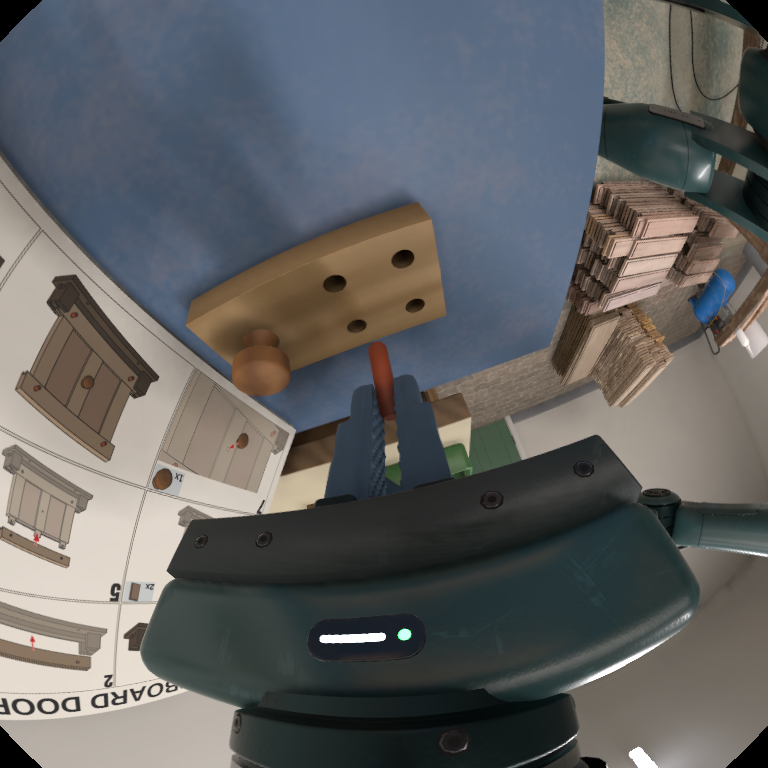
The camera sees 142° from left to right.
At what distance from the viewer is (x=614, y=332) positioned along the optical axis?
5.253 feet

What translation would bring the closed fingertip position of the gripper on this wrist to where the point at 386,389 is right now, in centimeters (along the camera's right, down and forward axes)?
(-0.1, -0.4, -0.8)

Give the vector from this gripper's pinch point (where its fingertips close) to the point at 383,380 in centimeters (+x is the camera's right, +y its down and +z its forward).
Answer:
(-0.2, -0.8, -0.5)

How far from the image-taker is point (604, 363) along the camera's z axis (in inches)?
72.42

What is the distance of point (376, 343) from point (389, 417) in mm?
40

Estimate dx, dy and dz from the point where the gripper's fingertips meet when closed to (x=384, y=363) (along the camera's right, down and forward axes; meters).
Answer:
(-0.002, -0.017, 0.000)

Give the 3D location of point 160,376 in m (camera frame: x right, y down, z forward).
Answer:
(-0.136, -0.005, 0.155)

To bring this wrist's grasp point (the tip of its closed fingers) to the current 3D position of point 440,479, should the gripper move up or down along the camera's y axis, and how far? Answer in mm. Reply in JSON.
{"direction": "down", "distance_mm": 19}

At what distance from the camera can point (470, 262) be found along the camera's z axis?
18.0 cm

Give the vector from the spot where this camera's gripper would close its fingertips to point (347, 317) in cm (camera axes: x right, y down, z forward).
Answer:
(-2.3, -4.4, 1.7)

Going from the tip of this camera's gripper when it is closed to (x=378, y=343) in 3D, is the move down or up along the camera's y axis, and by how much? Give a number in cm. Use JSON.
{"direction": "up", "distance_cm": 2.7}

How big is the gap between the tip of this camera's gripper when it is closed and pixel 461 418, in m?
0.169

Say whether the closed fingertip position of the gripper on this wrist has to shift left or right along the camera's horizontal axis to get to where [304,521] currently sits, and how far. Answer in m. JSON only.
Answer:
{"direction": "left", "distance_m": 0.020}

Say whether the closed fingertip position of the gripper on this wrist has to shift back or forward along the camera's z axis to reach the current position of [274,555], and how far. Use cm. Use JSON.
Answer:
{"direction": "back", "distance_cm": 9.6}

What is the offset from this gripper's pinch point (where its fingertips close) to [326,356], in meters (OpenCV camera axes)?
(-0.039, -0.024, 0.042)

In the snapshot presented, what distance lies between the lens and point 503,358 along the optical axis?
29.5cm

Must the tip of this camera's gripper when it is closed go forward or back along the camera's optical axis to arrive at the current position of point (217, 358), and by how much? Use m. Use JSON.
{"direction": "forward", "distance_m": 0.044}

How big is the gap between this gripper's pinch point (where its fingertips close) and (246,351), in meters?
0.075
